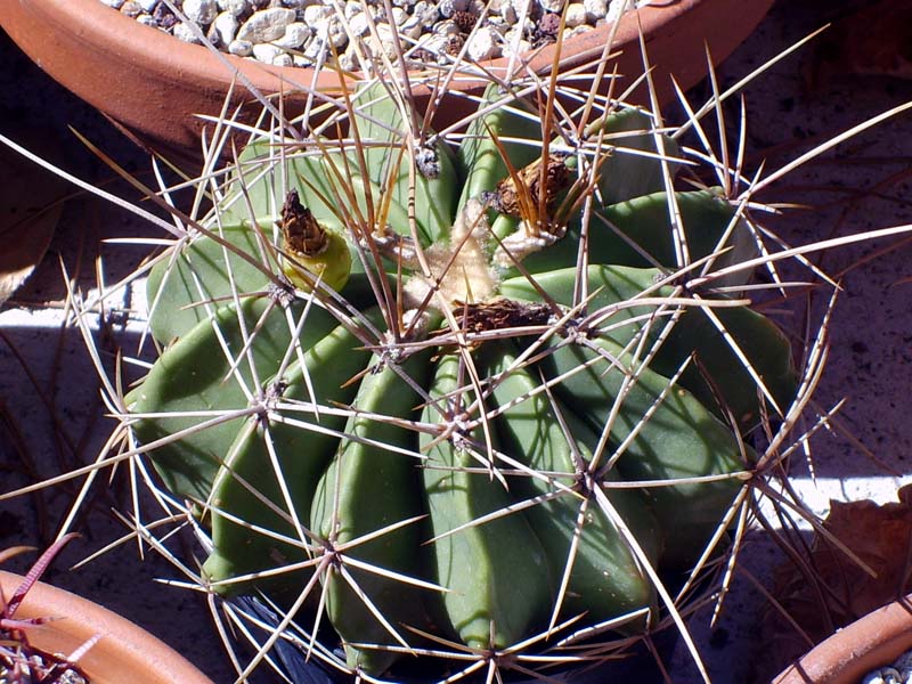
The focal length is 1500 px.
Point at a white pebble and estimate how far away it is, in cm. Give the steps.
Pixel: (266, 25)
Edge pixels: (237, 37), (294, 13)
Apparent span = √((294 - 237)² + (37 - 13)²) = 62 px
True span ≈ 1.4 cm
Distance from the camera = focal length · true span / apparent span = 1500 · 1.4 / 62 = 33.9 cm
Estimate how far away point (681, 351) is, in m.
0.245
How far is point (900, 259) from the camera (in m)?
0.395
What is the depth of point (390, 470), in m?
0.235
